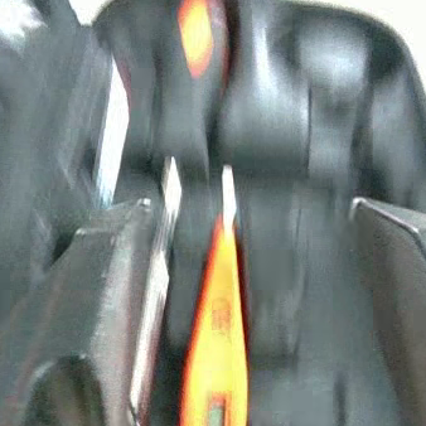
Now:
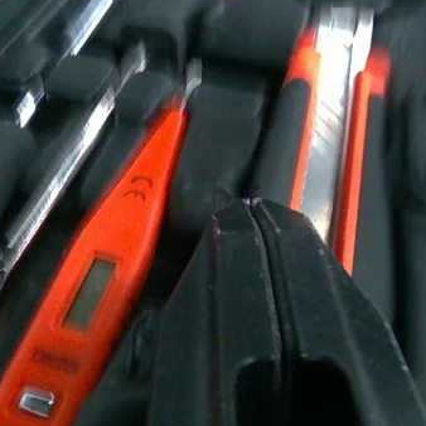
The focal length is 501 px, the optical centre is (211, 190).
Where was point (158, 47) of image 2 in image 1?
[187, 166]
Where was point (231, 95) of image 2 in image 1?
[263, 213]
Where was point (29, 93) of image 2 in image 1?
hidden
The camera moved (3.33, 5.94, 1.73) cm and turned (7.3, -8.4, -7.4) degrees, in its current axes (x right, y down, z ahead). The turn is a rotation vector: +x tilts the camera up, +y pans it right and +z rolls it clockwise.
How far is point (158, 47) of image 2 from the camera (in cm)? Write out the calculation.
In image 1: (187, 166)
Lens distortion: small
Corrected for the turn = (187, 166) rotated by (-7.3, 8.4, 7.4) degrees = (260, 232)
Disparity in y = 232 − 47 = 185 px
Pixels from centre = 232 − 190 = 42 px
Depth = (focal length × move down − pixels from centre × move ahead) / disparity = (501 × 5.94 − 42 × 1.73) / 185 = (2975.94 − 72.66) / 185 = 2903.28 / 185 = 15.7 cm
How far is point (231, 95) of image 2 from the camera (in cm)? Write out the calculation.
In image 1: (263, 213)
Lens distortion: small
Corrected for the turn = (263, 213) rotated by (-7.3, 8.4, 7.4) degrees = (332, 291)
Disparity in y = 291 − 95 = 196 px
Pixels from centre = 291 − 190 = 101 px
Depth = (focal length × move down − pixels from centre × move ahead) / disparity = (501 × 5.94 − 101 × 1.73) / 196 = (2975.94 − 174.73) / 196 = 2801.21 / 196 = 14.3 cm
